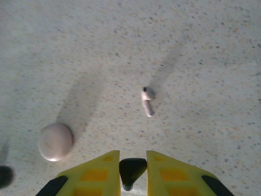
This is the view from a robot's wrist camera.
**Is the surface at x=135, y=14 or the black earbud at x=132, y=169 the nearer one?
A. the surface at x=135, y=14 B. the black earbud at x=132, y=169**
B

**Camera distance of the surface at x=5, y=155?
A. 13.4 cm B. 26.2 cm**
B

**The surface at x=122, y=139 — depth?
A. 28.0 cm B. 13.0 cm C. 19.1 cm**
C

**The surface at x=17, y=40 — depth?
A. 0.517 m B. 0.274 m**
B

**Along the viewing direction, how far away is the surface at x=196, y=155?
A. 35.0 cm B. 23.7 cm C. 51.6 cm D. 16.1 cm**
D

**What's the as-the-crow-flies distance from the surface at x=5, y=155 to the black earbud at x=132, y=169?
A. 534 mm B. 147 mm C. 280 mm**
C

